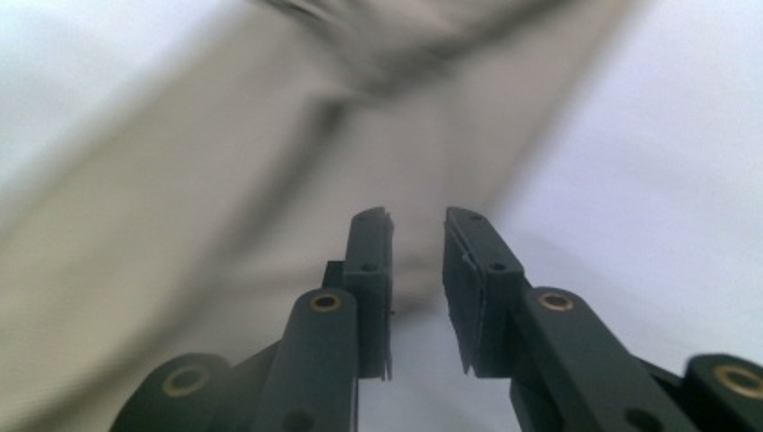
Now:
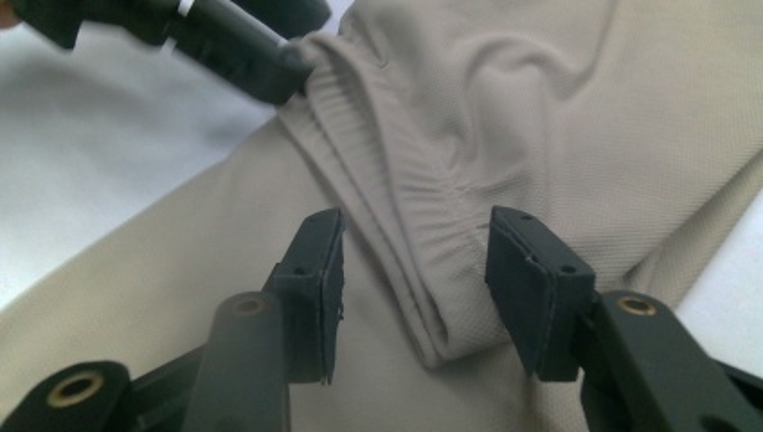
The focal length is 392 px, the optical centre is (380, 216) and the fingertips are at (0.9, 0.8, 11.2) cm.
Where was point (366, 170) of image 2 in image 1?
[358, 19]
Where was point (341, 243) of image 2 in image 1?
[366, 36]
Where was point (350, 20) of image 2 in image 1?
out of view
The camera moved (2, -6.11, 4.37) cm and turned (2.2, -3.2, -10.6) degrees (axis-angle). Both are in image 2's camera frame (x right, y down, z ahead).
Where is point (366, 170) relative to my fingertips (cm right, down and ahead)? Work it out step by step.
Same point in image 1: (358, 19)
Lens distortion: small
Corrected for the turn = (358, 19) rotated by (-2.2, 3.2, 10.6) degrees = (415, 39)
Shift in y = 39 - 170 = -131 px
Pixels from centre = 39 - 216 = -177 px
Depth = (focal length * move down - pixels from centre * move ahead) / shift = (392 * (-6.11) - (-177) * 4.37) / (-131) = (-2395.12 - (-773.49)) / (-131) = -1621.63 / (-131) = 12.4 cm
Right of the camera = (x - centre x) * depth / focal length = (366 - 380) * 12.4 / 392 = -0.4 cm
Down from the camera = (y - centre y) * depth / focal length = (170 - 216) * 12.4 / 392 = -1.5 cm
Offset = (right, down, depth) - fingertips = (-0.4, -1.5, 12.4) - (0.9, 0.8, 11.2) = (-1.3, -2.3, 1.2) cm
Would the fingertips close on that exact spot? no
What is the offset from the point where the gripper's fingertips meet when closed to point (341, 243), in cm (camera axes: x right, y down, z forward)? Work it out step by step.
Same point in image 1: (366, 36)
Lens distortion: small
Corrected for the turn = (366, 36) rotated by (-2.2, 3.2, 10.6) degrees = (419, 56)
Shift in y = 56 - 243 = -187 px
Pixels from centre = 56 - 216 = -160 px
Depth = (focal length * move down - pixels from centre * move ahead) / shift = (392 * (-6.11) - (-160) * 4.37) / (-187) = (-2395.12 - (-699.2)) / (-187) = -1695.92 / (-187) = 9.1 cm
Right of the camera = (x - centre x) * depth / focal length = (341 - 380) * 9.1 / 392 = -0.9 cm
Down from the camera = (y - centre y) * depth / focal length = (243 - 216) * 9.1 / 392 = 0.6 cm
Offset = (right, down, depth) - fingertips = (-0.9, 0.6, 9.1) - (0.9, 0.8, 11.2) = (-1.8, -0.2, -2.1) cm
Would the fingertips close on that exact spot? yes
